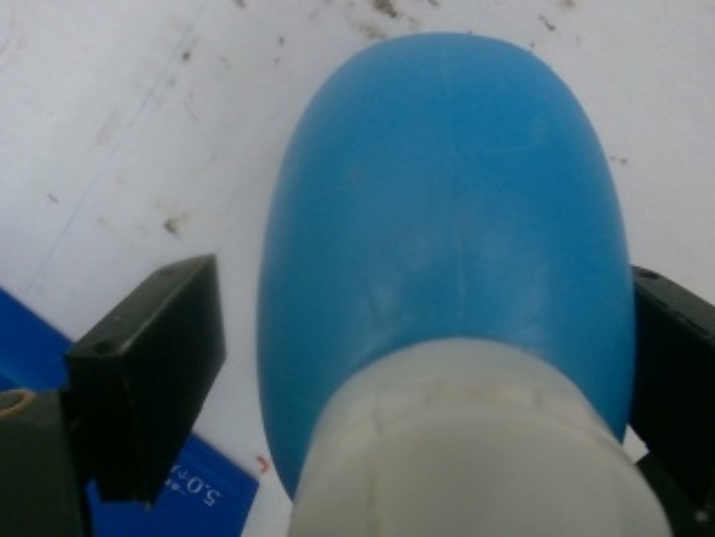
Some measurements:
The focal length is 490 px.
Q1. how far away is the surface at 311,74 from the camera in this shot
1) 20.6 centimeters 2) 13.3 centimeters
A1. 1)

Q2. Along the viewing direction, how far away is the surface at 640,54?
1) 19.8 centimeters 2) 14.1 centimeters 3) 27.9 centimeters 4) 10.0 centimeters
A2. 1)

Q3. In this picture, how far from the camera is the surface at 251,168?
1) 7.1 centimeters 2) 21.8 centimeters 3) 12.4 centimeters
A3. 2)

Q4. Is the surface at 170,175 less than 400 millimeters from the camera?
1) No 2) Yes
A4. 2)

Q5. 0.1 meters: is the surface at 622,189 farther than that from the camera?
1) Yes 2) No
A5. 1)

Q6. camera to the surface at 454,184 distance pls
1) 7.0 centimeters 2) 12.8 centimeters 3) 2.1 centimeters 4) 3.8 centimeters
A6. 1)

